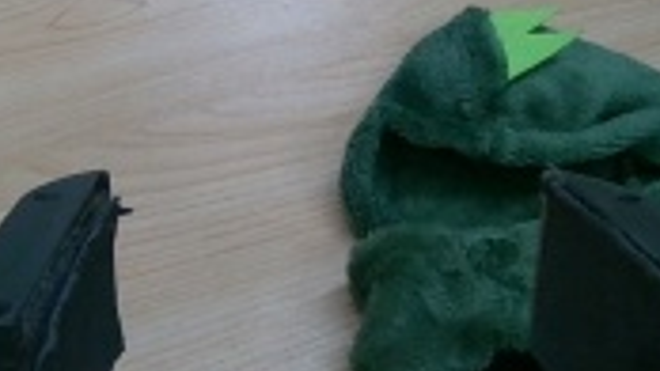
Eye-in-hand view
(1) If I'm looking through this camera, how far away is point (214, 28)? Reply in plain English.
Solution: Roughly 0.258 m from the viewpoint.
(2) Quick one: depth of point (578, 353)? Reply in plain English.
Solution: About 0.095 m.
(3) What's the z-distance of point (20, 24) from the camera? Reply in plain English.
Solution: That's 0.243 m.
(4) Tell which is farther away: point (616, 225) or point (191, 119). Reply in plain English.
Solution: It's point (191, 119).
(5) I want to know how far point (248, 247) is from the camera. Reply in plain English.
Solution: Roughly 0.212 m from the viewpoint.
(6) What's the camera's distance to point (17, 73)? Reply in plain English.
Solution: Approximately 0.231 m.
